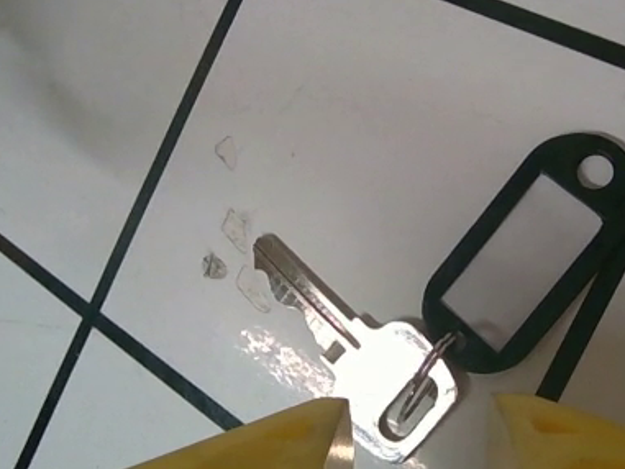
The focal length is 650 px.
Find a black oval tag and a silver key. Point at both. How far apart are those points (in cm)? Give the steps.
Black oval tag: pixel (530, 258), depth ≈ 11.7 cm
Silver key: pixel (348, 340), depth ≈ 12.8 cm
Difference in the image plane ≈ 3.8 cm
Depth difference = 12.8 − 11.7 = 1.1 cm
Total distance = √(difference in the image plane² + depth difference²) = √(3.8² + 1.1²) = 4.0 cm
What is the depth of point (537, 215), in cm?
11.8
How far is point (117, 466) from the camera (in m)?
0.146
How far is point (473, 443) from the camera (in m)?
0.117
